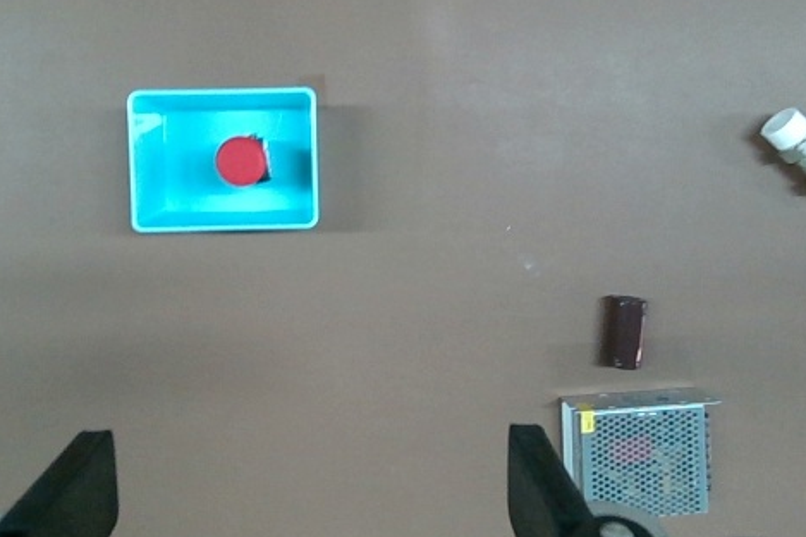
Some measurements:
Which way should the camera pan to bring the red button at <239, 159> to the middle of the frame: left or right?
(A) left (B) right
(A) left
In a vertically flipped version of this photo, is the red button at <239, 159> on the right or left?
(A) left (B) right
(A) left
